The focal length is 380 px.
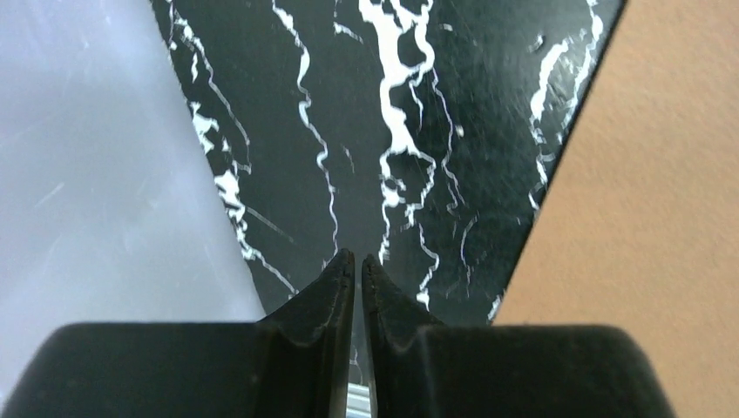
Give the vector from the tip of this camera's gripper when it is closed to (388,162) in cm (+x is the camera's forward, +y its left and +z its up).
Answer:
(1.3, -1.3, 3.9)

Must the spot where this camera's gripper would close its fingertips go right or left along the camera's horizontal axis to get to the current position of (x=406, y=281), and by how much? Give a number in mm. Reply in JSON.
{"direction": "right", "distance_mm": 26}

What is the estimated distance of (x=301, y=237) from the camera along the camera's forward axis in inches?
8.14

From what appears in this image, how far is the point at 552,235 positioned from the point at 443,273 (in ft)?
0.185

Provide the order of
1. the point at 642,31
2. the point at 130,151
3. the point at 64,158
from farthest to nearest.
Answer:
the point at 130,151 > the point at 64,158 > the point at 642,31

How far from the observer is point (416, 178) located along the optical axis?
164 mm

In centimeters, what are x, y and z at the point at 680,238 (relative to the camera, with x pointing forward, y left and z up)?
(14.9, -12.7, -1.0)

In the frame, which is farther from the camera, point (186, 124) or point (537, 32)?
point (186, 124)

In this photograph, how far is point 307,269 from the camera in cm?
22.2

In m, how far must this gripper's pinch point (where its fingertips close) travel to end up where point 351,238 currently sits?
0.048

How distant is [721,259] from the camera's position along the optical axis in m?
0.150

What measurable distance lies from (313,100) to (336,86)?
0.012m

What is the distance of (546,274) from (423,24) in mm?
124

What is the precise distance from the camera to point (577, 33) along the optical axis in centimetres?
11.6

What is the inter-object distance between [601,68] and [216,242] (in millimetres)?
204

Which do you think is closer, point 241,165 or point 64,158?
point 64,158

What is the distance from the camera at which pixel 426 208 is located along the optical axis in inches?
6.78

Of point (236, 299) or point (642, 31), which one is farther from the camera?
point (236, 299)

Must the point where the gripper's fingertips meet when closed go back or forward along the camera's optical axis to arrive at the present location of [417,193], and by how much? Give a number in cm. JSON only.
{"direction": "forward", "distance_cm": 1.9}

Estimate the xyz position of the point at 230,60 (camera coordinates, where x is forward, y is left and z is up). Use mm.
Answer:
(152, 54, 62)

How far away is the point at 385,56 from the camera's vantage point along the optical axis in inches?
5.33

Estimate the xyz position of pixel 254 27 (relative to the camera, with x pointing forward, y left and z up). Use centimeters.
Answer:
(14.1, 4.1, 7.0)

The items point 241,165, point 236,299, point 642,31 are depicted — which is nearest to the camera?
point 642,31

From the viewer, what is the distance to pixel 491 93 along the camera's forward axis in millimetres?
134

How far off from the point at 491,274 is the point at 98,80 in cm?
19.1

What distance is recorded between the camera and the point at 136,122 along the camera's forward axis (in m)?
0.163
